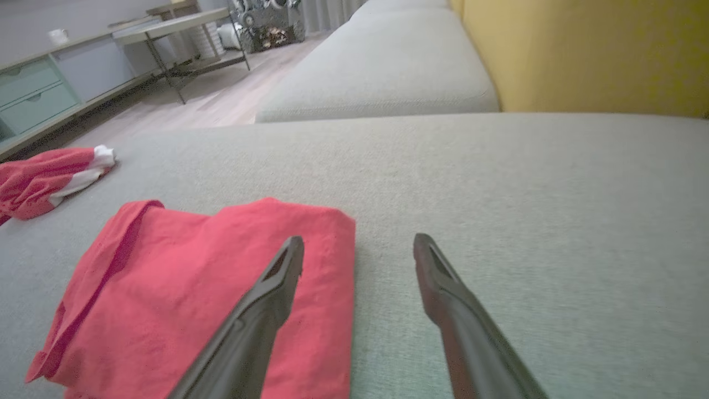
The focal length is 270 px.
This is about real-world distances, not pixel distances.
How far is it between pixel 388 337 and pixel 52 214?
481mm

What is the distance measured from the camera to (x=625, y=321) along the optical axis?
0.530ft

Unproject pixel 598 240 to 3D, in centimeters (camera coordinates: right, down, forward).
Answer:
(18.6, 1.5, 20.2)

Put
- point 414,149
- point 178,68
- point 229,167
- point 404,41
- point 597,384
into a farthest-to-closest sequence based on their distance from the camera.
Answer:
point 178,68 > point 404,41 > point 229,167 > point 414,149 > point 597,384

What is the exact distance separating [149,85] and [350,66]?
2.837 meters

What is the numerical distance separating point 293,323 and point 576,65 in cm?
55.2

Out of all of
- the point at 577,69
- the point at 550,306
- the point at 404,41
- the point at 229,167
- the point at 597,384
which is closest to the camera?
the point at 597,384

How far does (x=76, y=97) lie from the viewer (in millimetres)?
1725

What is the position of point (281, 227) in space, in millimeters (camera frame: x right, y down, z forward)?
(-47, 4, 174)

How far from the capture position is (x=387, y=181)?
0.282 m

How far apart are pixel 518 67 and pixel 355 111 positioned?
320mm

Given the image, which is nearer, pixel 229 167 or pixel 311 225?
pixel 311 225

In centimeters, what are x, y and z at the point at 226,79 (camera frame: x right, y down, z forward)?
(-106.4, -117.9, 223.9)

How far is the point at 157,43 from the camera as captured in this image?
234.3 centimetres

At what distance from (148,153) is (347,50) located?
0.619m

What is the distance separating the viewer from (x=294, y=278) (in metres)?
0.094

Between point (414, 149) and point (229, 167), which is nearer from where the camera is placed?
point (414, 149)

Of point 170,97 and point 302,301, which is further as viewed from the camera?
point 170,97

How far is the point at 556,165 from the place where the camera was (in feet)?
0.881

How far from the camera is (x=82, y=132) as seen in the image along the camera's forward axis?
1.829m

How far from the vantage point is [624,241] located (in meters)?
0.198

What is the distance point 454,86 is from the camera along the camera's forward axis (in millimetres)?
558

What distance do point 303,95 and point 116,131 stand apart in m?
1.850
